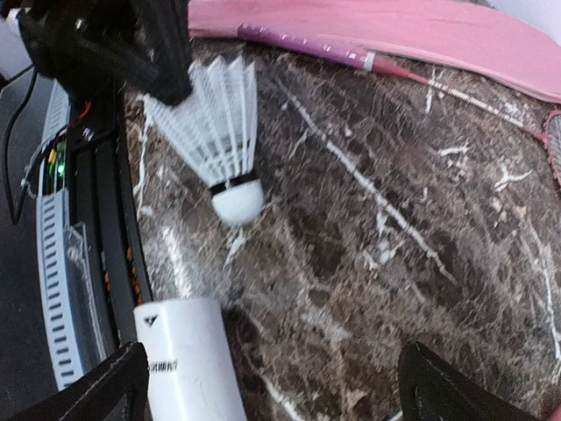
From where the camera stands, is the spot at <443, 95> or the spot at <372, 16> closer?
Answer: spot at <443, 95>
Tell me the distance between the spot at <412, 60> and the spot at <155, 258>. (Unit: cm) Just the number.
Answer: 37.4
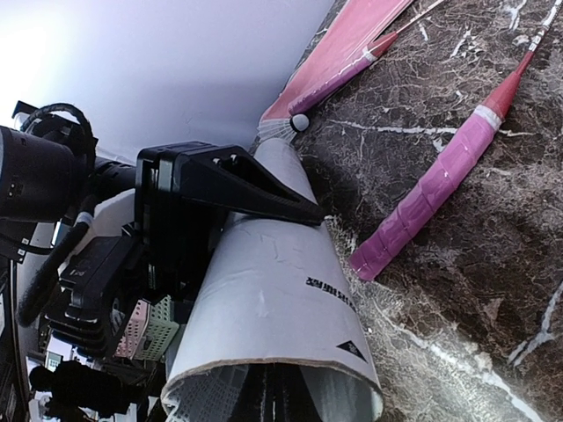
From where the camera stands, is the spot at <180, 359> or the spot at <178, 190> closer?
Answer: spot at <180, 359>
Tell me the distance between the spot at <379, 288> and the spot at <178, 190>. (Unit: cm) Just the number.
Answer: 18.4
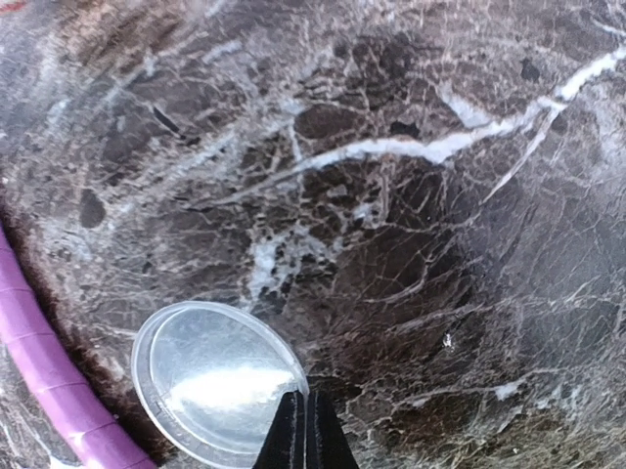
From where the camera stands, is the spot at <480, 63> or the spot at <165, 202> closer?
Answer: spot at <480, 63>
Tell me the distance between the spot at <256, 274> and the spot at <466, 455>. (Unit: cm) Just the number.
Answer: 10.3
